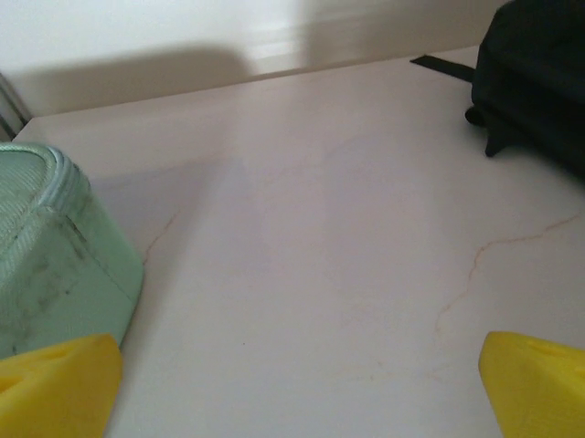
Camera-wise, the point at <119, 90> or the point at <398, 301>, which is closer?
the point at <398, 301>
How far is the point at <398, 301> away from the point at <221, 300>?
100 mm
Compare the depth of the point at <306, 51> and the point at <21, 247>. Which is farther?
the point at <306, 51>
Would you say the point at <253, 45> or the point at <275, 247> is farther from the camera?
the point at <253, 45>
